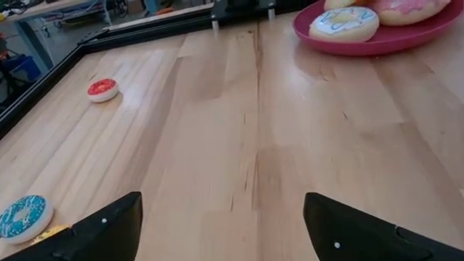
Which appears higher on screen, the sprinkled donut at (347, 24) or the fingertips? In the picture, the sprinkled donut at (347, 24) appears higher than the fingertips.
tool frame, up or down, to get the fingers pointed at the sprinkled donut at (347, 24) Shift up.
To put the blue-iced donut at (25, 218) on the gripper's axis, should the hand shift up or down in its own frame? The gripper should go down.
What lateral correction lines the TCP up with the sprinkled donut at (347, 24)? 17 centimeters to the right, more or less.
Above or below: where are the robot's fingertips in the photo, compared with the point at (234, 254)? In the photo, the robot's fingertips are above the point at (234, 254).
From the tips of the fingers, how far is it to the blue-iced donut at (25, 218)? I estimate 22 centimeters.
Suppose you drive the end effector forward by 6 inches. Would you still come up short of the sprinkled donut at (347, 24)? yes
